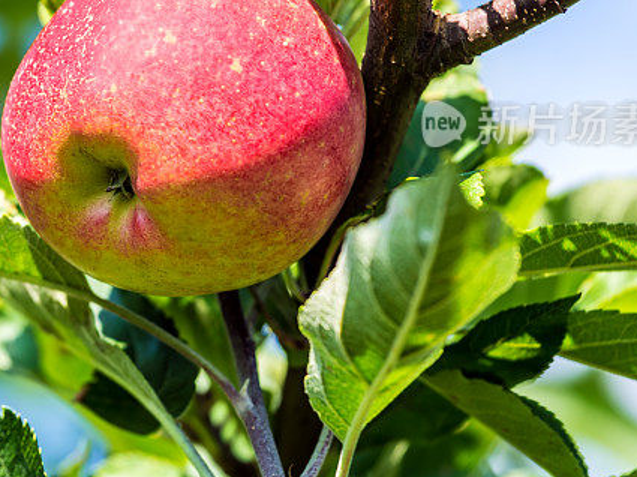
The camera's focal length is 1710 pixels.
Operator: Length of the straight line joining the spot at pixel 499,248 and the red apple @ 185,123? Roughly is fine.
Robot: 0.07 m.
Operator: What distance is the red apple @ 185,123 from the camera at? Roughly is fine.
Robot: 0.33 m.
Operator: camera to the spot at pixel 451,95 distance pls
Roughly is fine.
Robot: 0.44 m.
Operator: If I'm looking through this camera, how far away is the spot at pixel 522,11? Roughly is fine.
Robot: 0.34 m.
